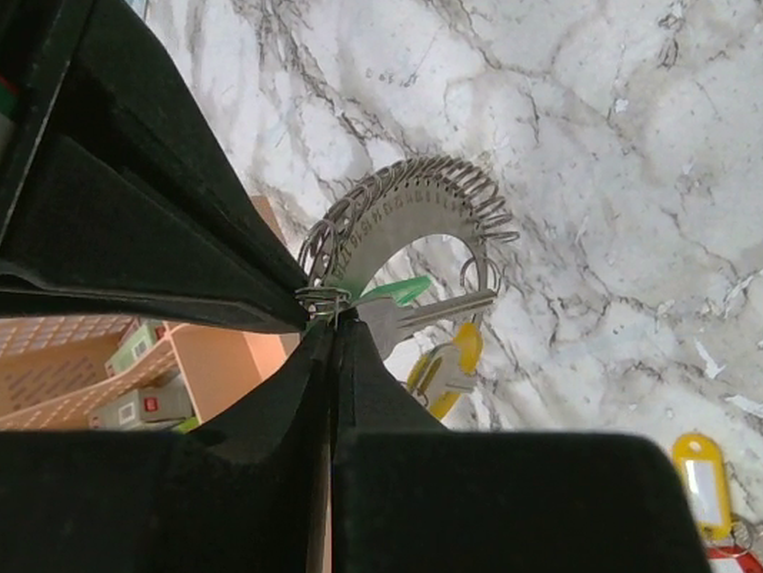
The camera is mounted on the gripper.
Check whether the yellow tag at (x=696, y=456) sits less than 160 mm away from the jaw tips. No
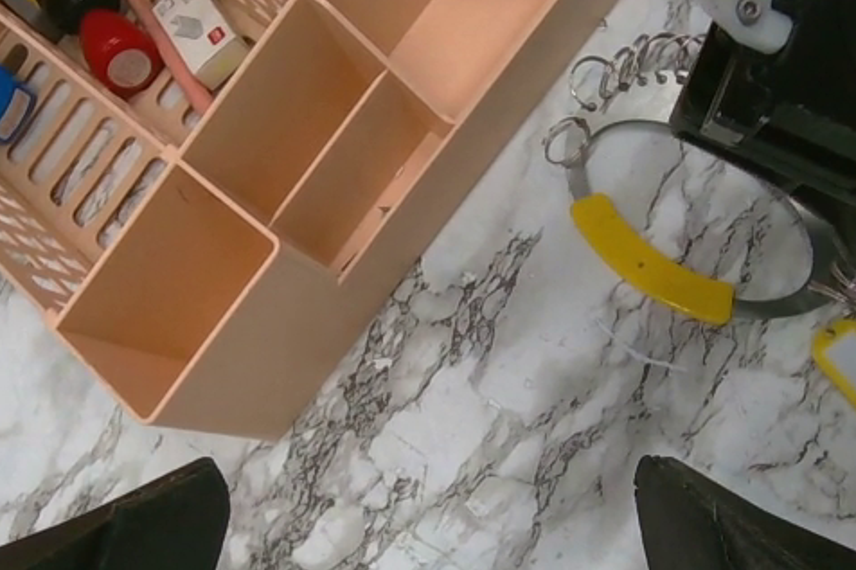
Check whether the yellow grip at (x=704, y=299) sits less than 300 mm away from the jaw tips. Yes
